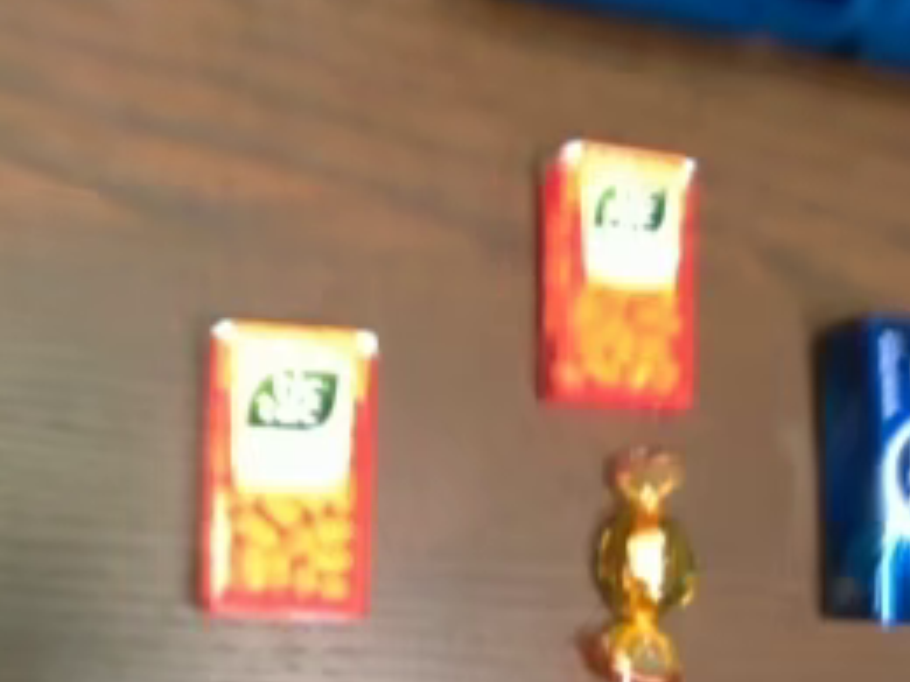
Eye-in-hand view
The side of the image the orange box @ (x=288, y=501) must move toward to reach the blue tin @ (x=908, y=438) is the right.
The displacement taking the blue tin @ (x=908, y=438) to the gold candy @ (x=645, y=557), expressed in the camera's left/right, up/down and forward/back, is 6.7 centimeters to the left, 2.8 centimeters down and 0.8 centimeters back.
